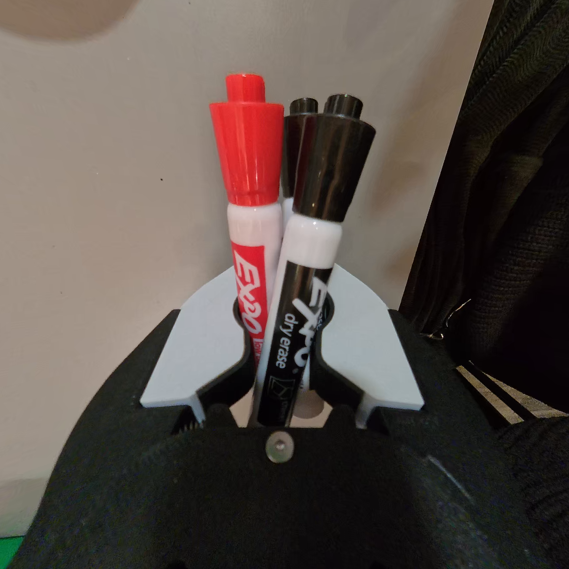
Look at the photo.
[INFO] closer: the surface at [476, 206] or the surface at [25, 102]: The surface at [25, 102]
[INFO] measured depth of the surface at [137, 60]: 10.0 centimetres
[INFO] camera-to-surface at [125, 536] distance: 3.9 centimetres
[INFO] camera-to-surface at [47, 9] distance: 9.0 centimetres
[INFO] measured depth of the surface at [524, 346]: 21.6 centimetres
